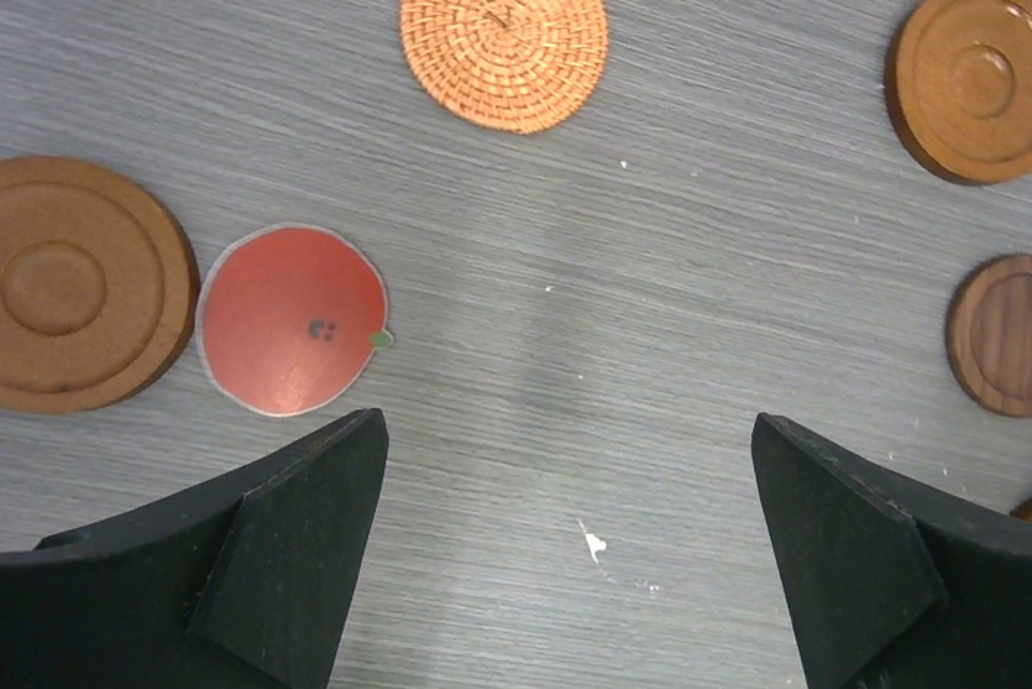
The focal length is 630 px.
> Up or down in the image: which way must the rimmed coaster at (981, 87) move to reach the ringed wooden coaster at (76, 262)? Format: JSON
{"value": "down"}
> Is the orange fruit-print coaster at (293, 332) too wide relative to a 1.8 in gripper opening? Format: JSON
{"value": true}
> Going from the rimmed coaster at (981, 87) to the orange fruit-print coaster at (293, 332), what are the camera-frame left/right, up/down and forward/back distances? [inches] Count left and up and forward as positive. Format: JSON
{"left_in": 13.8, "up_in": -5.3, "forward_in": -2.0}
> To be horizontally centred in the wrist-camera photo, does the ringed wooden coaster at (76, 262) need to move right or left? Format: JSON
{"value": "right"}
